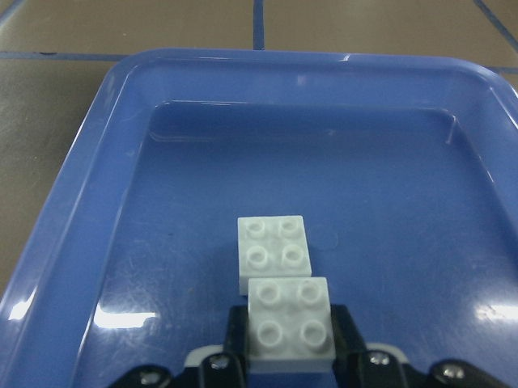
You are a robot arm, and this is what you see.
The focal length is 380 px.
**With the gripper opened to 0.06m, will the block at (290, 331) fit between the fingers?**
yes

